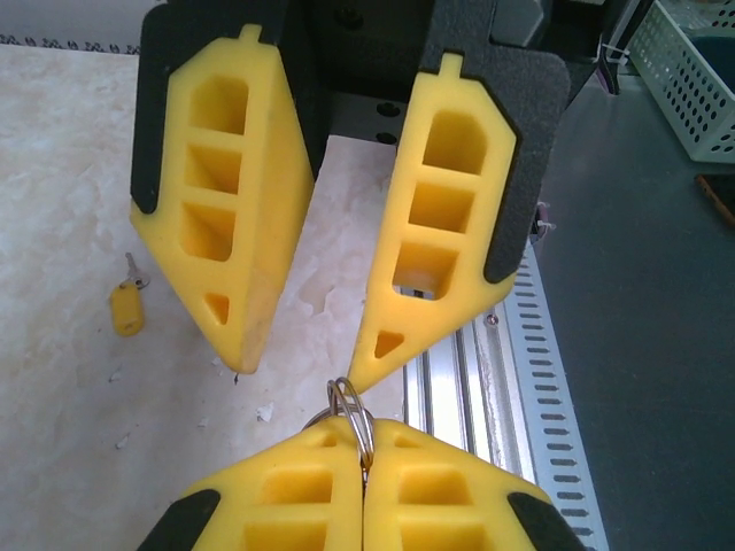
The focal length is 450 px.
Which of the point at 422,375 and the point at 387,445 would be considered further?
the point at 422,375

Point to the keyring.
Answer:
[350,404]

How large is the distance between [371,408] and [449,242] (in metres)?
0.271

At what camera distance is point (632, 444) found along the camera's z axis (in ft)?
1.080

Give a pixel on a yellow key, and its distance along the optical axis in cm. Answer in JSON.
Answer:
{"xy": [128, 308], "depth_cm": 36.3}

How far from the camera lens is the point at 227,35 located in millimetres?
82

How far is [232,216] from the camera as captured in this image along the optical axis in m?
0.087

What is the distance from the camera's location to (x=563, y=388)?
1.153 ft

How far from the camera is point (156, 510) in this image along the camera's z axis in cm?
28.4

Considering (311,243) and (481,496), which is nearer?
(481,496)

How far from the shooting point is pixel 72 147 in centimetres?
47.3

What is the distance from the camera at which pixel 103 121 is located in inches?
19.76

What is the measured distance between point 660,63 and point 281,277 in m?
0.679

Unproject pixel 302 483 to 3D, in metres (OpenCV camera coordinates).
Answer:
(-0.009, 0.034, 0.074)

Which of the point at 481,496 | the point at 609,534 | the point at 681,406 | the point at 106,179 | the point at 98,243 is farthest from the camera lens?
the point at 106,179

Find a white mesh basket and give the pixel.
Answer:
(689, 69)

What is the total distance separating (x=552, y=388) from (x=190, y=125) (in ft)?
1.125

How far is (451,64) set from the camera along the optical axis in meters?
0.078

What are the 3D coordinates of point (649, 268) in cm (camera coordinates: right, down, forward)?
(27.8, -1.1, 42.9)

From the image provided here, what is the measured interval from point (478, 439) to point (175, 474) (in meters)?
0.210
